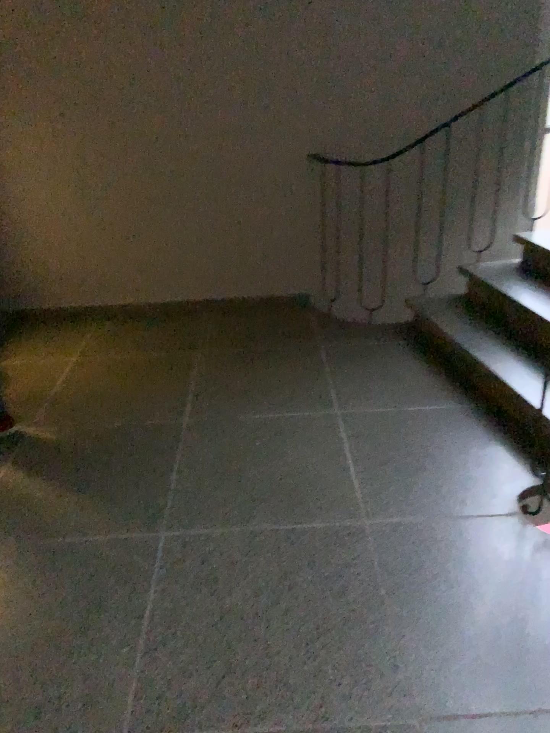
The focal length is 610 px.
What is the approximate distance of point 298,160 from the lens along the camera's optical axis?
3590 millimetres

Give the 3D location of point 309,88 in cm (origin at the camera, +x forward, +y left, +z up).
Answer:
(343, -20, 152)

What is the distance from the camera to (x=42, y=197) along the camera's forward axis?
3.60 meters

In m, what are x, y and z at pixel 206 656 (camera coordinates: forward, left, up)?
(1.58, 0.18, -0.77)

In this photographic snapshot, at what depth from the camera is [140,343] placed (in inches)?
137

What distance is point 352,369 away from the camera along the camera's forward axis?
10.1ft

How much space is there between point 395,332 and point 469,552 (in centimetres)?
175

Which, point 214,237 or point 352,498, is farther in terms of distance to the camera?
point 214,237

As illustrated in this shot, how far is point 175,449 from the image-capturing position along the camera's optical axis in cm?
249

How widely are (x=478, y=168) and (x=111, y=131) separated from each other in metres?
2.17

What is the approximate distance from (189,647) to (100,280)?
2.71 m

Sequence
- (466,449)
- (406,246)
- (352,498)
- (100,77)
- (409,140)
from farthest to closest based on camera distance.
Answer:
(406,246), (409,140), (100,77), (466,449), (352,498)

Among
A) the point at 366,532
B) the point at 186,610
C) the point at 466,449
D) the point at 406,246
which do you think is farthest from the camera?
the point at 406,246

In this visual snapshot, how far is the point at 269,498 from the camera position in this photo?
2.18 m

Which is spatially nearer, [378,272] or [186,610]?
[186,610]

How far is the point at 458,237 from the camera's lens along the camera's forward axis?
151 inches

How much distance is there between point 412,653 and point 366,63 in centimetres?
302

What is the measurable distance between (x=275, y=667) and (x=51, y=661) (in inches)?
23.1

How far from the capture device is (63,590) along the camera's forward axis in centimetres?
181

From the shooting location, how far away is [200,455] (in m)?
2.44

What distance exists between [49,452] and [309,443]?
3.54 feet

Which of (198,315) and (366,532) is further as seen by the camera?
(198,315)

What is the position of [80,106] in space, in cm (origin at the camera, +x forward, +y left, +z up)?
(340, 108, 141)
